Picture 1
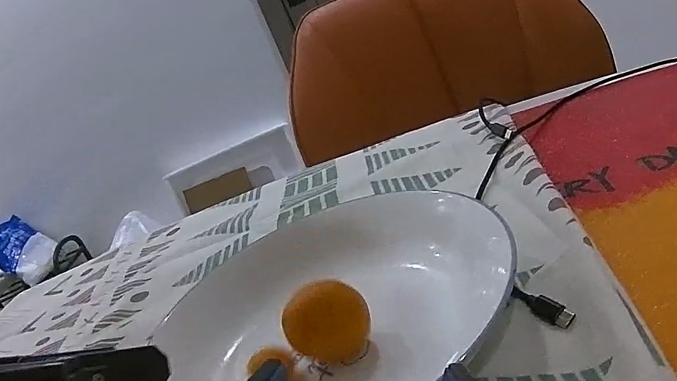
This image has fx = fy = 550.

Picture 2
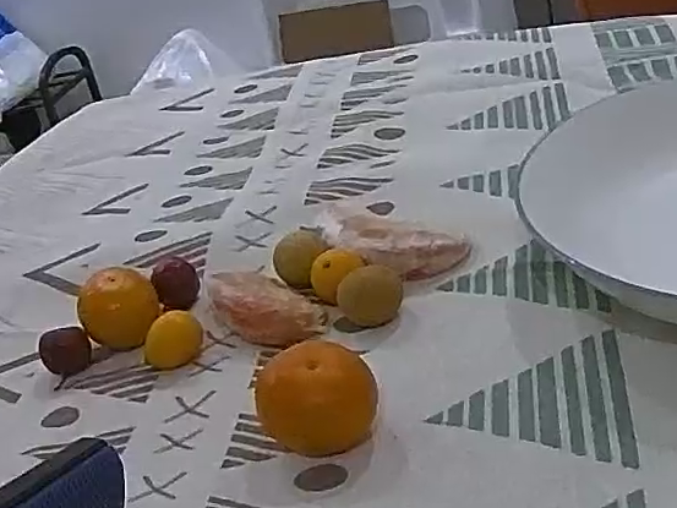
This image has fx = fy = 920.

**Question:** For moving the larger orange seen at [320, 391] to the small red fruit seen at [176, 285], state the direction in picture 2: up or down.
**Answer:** up

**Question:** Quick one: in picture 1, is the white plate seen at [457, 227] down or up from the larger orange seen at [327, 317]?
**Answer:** up

